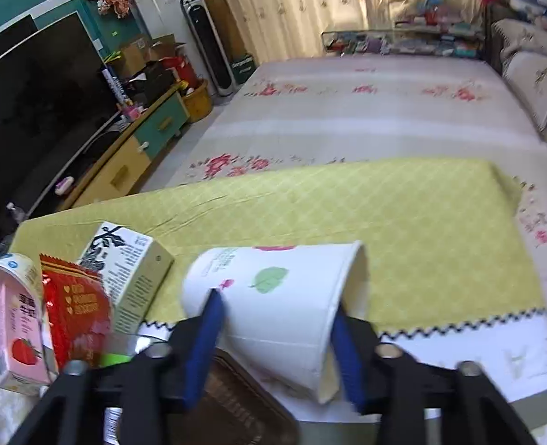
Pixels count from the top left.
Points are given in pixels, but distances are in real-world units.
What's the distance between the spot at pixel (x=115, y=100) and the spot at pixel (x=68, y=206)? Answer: 33.6 inches.
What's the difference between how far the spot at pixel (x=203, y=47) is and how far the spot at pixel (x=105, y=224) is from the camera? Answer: 63.1 inches.
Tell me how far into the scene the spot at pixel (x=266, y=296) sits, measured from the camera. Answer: 4.6 inches.
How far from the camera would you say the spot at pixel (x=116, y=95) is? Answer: 60.5 inches.
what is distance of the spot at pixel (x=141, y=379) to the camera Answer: 2.4 inches.
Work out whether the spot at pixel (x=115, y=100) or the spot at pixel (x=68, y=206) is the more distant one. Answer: The spot at pixel (x=115, y=100).
